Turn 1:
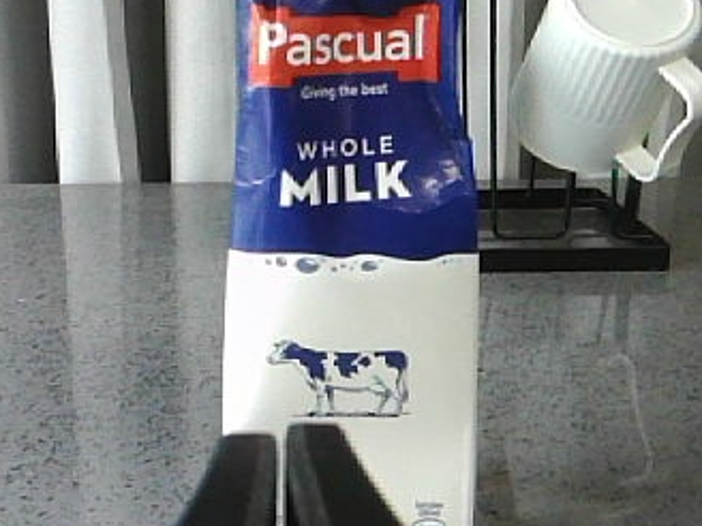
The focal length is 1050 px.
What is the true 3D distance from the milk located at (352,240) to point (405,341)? That's roughly 1.3 in.
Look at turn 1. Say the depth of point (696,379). Approximately 18.2 in.
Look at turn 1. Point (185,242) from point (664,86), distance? About 11.1 in apart.
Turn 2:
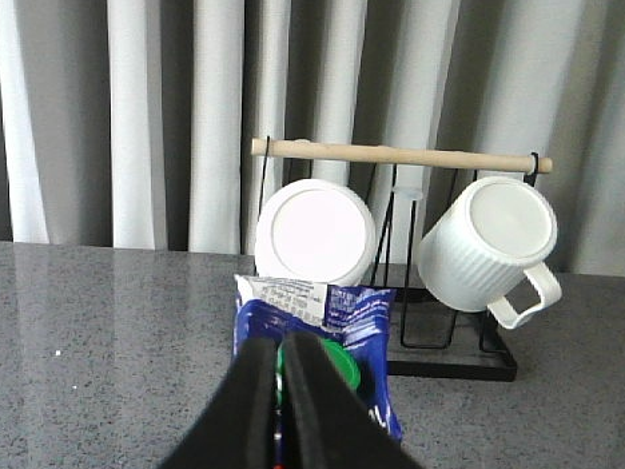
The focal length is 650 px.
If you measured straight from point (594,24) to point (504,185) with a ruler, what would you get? They're about 10.8 in apart.
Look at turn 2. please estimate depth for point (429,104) Close to 25.4 in.
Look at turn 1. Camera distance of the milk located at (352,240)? 10.8 in or so.
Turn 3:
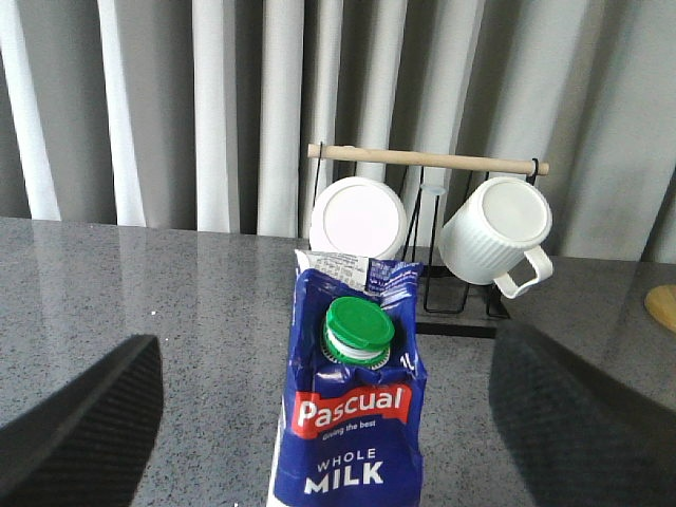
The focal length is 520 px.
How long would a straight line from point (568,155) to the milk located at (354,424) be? It comes to 23.7 in.
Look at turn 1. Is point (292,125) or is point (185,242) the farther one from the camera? The more distant is point (185,242).
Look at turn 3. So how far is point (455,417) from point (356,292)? Around 9.9 in, point to point.
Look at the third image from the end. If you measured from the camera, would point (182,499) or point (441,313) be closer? Pretty sure it's point (441,313).
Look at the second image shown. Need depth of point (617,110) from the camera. Around 27.3 in.
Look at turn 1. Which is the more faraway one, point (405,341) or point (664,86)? Point (664,86) lies farther out.
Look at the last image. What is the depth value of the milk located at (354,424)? Depth: 8.7 in.
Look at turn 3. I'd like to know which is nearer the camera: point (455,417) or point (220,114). Point (455,417) sits closer.
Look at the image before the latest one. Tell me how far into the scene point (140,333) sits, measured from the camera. It's 22.2 in away.
